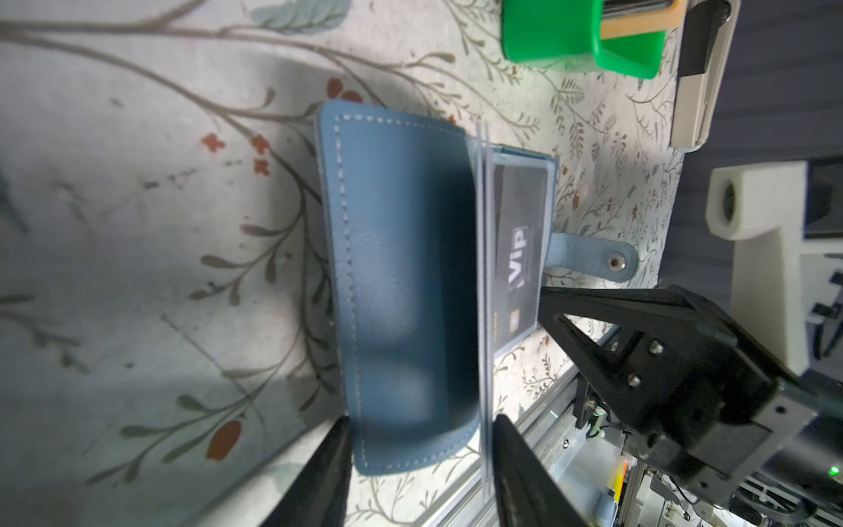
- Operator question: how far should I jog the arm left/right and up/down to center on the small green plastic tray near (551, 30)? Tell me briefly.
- It needs 49mm to the right and 111mm up.
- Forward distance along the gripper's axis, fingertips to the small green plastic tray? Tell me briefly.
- Looks like 70mm.
